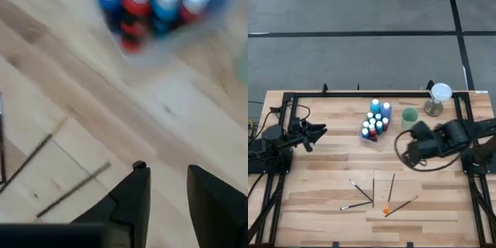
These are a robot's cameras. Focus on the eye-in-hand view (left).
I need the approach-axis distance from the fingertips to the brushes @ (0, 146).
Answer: Around 24.9 cm to go.
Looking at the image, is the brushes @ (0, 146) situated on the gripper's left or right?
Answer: Left, as far as I can tell.
